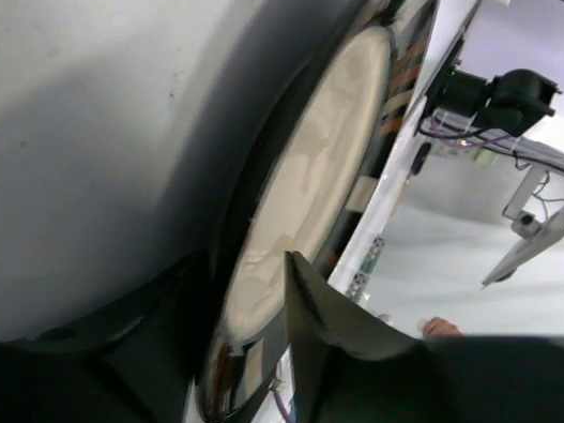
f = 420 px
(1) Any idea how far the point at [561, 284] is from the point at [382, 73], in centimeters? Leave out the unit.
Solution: 137.5
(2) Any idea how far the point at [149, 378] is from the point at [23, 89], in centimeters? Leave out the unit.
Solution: 5.7
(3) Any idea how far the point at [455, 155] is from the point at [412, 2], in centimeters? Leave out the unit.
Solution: 107.4
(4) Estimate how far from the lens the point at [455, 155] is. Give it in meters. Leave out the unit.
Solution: 1.148
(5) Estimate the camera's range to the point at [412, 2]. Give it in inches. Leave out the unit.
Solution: 6.3
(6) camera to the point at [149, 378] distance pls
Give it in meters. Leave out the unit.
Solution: 0.082
